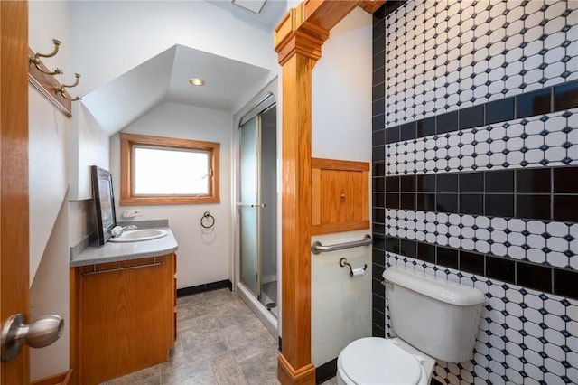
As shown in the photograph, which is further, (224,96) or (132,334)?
(224,96)

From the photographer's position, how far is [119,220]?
7.79 feet

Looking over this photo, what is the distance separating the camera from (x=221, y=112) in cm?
286

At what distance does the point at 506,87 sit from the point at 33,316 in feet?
8.93

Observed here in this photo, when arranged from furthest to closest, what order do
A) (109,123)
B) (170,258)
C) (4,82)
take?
(109,123) → (170,258) → (4,82)

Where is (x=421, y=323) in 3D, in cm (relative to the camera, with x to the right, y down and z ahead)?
(69, 68, 121)

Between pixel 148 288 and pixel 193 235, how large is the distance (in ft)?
3.80

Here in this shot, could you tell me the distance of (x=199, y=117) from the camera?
2729 mm

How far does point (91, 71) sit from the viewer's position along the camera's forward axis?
4.63 ft

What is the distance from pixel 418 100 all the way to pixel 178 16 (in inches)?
66.0

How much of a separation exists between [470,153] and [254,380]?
186cm

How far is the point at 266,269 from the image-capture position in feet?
8.02

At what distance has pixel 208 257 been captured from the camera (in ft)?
9.20

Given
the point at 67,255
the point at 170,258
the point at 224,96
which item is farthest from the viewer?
the point at 224,96

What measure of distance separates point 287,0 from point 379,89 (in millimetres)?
838

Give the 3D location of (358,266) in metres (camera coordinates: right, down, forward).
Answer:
(0.48, 0.52, 1.64)

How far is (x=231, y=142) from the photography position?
287cm

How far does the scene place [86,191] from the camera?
1.56 meters

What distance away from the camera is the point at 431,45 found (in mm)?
1390

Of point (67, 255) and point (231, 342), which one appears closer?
point (67, 255)

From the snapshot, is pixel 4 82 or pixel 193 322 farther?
pixel 193 322

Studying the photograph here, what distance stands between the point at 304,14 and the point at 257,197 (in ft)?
5.02

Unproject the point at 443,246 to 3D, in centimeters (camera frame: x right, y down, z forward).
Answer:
(88, 30, 132)
